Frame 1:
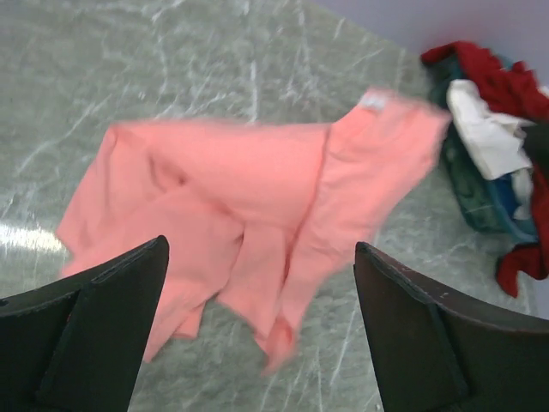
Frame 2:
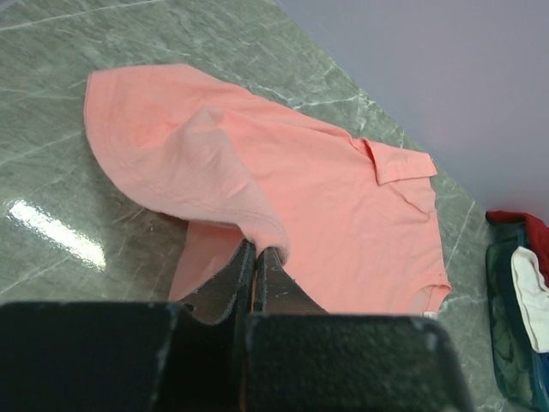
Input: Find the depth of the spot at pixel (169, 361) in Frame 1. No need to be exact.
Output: around 14 inches
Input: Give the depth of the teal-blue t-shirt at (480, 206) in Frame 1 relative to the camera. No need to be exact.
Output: around 23 inches
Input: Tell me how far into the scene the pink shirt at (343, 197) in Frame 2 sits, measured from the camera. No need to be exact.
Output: around 21 inches
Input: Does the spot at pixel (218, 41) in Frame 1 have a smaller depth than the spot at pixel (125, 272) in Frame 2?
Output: nope
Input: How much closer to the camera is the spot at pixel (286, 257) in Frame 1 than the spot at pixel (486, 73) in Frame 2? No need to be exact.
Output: 5 inches
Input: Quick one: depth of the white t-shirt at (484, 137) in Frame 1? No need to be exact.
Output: around 21 inches
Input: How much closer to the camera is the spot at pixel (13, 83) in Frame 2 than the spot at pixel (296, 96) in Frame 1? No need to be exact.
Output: 7 inches
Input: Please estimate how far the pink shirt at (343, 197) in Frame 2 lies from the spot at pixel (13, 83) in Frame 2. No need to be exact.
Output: around 17 inches
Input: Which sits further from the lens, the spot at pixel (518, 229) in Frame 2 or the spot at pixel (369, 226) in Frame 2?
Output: the spot at pixel (518, 229) in Frame 2
